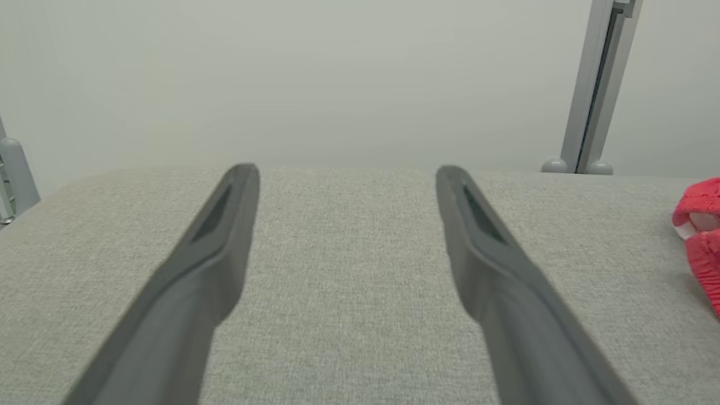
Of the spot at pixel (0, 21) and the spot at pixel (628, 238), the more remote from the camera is the spot at pixel (0, 21).
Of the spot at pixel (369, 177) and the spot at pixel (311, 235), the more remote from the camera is the spot at pixel (369, 177).
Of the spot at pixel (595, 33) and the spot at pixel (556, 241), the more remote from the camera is the spot at pixel (595, 33).
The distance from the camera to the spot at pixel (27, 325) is 0.293 meters.
